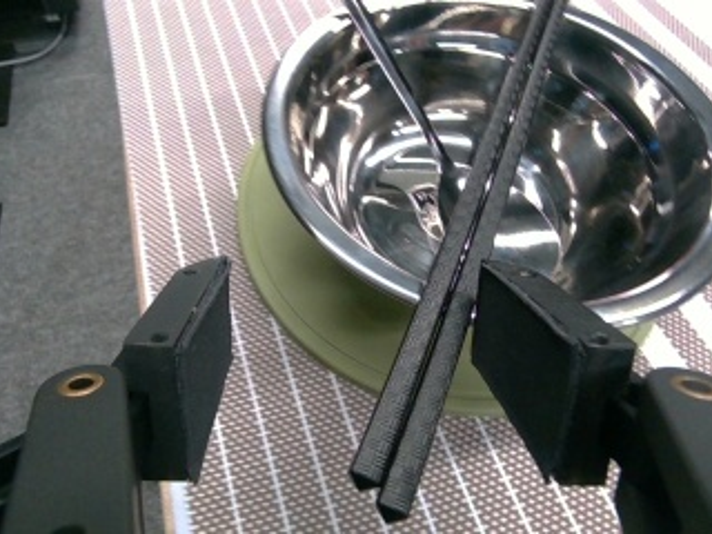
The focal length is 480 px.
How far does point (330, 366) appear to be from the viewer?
0.153 metres

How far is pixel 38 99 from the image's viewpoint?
1.095 m

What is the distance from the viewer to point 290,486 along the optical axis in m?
0.139

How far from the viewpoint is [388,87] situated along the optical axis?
0.599ft

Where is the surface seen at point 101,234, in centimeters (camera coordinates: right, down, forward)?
(-51.2, -6.5, 92.4)

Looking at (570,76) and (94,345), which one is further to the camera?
(94,345)

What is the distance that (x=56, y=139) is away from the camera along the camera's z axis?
3.406 ft

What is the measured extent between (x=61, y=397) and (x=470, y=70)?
0.182 m

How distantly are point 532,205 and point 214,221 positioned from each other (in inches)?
4.70

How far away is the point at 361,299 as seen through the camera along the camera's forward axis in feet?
0.534

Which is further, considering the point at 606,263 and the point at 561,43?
the point at 561,43

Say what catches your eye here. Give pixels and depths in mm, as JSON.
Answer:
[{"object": "steel bowl", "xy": [619, 167], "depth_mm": 174}, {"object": "green coaster", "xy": [308, 301], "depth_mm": 161}]

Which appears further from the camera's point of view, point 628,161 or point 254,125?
point 254,125

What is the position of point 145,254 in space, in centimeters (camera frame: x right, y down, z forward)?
(-7.9, -0.5, 17.3)

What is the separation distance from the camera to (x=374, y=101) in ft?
0.600

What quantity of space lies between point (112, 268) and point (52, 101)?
52.0cm

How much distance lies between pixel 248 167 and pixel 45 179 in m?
1.023

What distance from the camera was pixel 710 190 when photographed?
0.142m
